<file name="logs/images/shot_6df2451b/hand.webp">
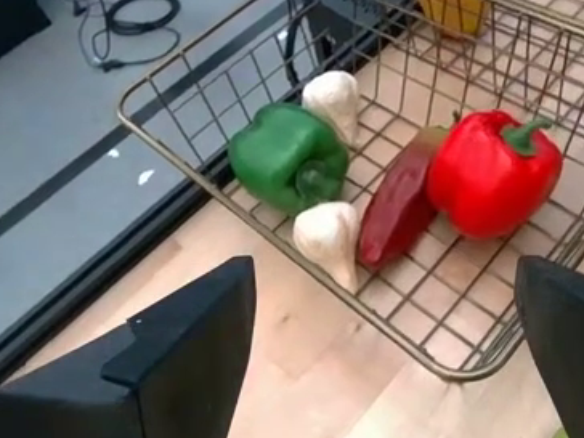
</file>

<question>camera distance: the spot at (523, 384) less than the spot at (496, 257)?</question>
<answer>Yep.</answer>
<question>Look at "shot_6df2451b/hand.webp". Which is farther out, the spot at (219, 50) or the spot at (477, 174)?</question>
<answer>spot at (219, 50)</answer>
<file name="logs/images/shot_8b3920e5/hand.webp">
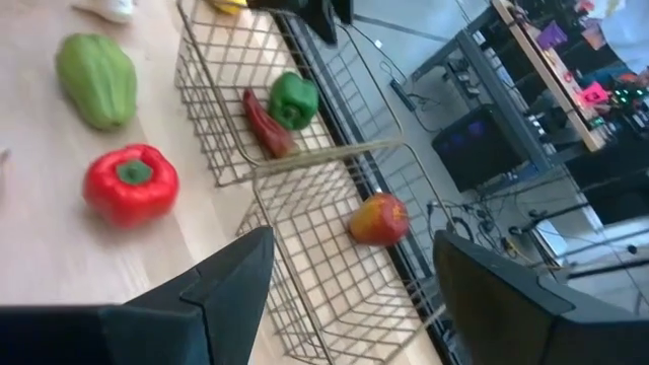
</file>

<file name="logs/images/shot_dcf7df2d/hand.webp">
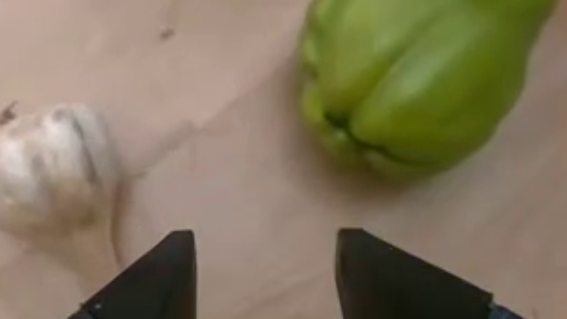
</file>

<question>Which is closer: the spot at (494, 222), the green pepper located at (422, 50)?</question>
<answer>green pepper located at (422, 50)</answer>
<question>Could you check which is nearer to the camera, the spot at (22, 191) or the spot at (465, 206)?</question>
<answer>spot at (22, 191)</answer>
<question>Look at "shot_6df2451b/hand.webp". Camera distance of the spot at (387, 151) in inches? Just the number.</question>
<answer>16.7</answer>
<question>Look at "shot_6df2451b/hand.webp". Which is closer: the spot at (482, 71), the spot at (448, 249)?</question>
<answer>spot at (448, 249)</answer>
